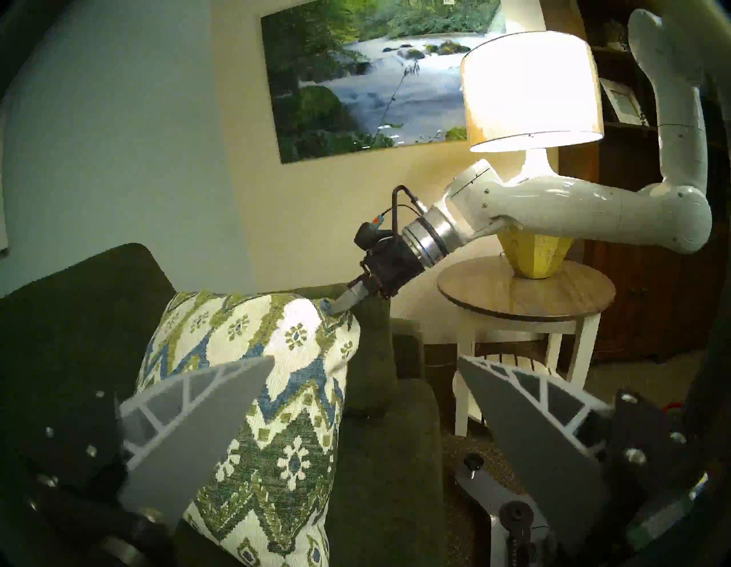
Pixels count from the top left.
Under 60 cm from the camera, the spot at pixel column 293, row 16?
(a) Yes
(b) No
b
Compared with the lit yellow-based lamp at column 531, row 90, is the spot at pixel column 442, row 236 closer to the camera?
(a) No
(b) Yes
b
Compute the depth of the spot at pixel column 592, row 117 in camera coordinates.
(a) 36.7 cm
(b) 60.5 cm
b
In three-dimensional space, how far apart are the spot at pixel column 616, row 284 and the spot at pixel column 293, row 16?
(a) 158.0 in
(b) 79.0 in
b
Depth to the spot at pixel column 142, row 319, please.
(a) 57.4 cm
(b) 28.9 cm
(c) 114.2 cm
a
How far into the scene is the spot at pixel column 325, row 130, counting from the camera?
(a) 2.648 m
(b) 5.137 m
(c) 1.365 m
c
